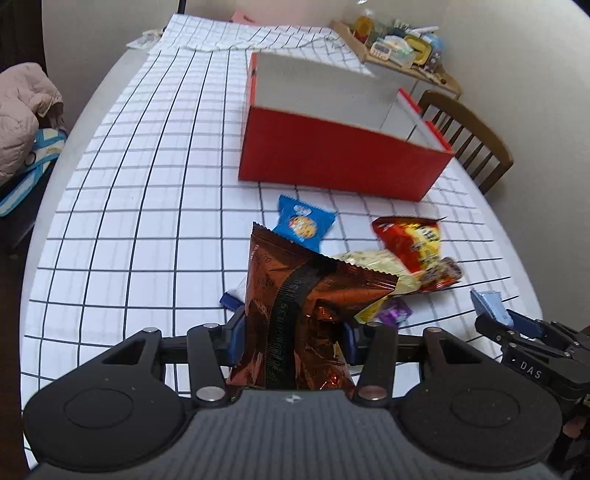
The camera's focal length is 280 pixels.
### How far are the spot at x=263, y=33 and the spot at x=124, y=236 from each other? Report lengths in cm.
around 88.4 cm

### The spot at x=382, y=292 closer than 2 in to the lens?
no

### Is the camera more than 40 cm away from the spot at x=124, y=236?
no

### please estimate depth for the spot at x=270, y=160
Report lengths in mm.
around 315 mm

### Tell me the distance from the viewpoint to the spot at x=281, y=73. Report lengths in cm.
around 40.5 cm

